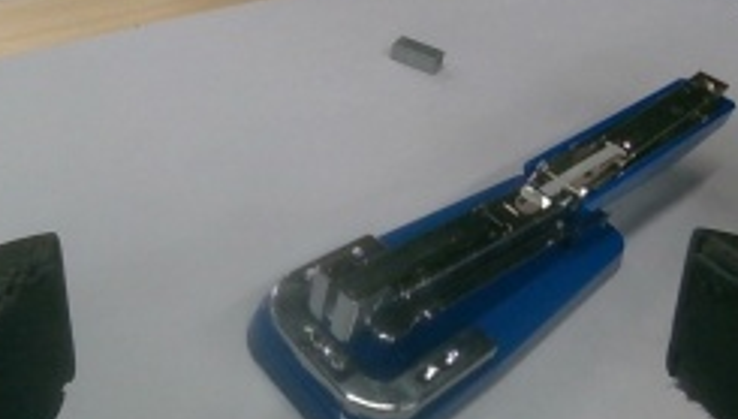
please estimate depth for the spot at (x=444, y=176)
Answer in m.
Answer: approx. 0.266 meters
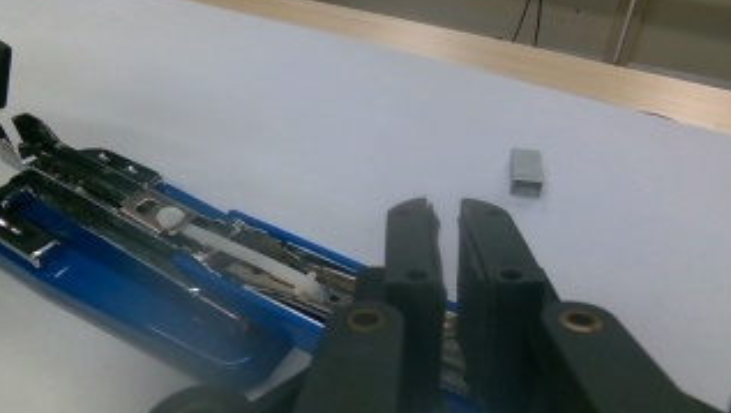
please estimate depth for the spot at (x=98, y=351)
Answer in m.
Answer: approx. 0.159 meters
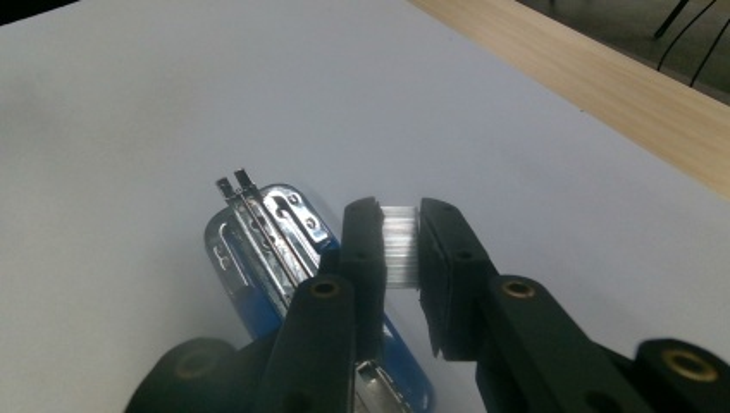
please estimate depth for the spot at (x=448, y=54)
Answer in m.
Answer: approx. 0.276 meters
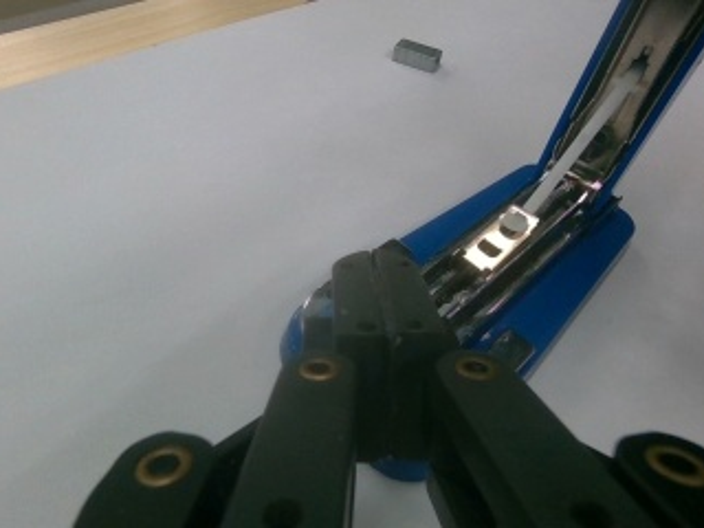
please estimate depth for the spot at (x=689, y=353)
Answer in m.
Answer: approx. 0.158 meters
